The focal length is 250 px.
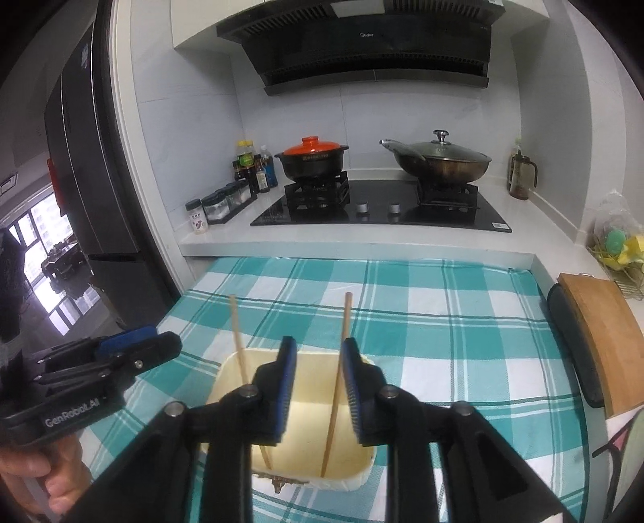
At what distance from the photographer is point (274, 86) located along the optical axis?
749 millimetres

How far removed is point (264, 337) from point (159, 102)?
79.0 centimetres

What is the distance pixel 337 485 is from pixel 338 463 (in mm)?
97

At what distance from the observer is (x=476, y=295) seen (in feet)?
1.379

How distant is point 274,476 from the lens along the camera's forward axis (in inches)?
6.05

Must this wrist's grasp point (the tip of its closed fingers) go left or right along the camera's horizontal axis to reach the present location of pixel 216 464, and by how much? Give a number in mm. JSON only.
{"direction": "left", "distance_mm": 30}

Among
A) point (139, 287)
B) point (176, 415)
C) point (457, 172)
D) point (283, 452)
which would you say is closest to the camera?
point (176, 415)

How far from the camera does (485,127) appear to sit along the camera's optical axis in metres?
0.685

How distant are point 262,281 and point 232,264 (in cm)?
13.9

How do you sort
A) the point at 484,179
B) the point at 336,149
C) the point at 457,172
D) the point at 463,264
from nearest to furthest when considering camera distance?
the point at 463,264
the point at 457,172
the point at 336,149
the point at 484,179

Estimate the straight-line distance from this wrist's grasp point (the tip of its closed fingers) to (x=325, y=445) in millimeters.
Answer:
203

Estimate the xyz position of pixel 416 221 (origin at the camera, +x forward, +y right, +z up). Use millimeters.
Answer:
(581, 250, 143)

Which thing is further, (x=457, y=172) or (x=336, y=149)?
(x=336, y=149)

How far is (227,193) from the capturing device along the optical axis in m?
0.798

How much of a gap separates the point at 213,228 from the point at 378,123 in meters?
0.755

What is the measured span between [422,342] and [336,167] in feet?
1.964

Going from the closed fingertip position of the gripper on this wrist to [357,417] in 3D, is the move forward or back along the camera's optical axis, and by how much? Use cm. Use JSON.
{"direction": "back", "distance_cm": 4.9}

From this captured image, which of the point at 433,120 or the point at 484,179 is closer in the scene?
the point at 433,120

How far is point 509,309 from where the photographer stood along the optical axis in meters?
0.373

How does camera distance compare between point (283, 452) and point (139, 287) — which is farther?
point (139, 287)

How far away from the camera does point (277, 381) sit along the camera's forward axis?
0.095 meters

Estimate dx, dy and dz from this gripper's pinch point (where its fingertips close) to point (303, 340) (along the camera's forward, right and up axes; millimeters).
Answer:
(283, -26, -69)

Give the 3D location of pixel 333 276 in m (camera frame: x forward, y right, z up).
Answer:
(0.540, 0.034, 0.003)

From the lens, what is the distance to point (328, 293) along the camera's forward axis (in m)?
0.502

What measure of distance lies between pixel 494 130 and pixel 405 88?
40.0 centimetres

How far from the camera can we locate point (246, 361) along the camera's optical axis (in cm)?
25.3

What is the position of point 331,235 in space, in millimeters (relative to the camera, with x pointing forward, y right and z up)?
(587, 32, 102)
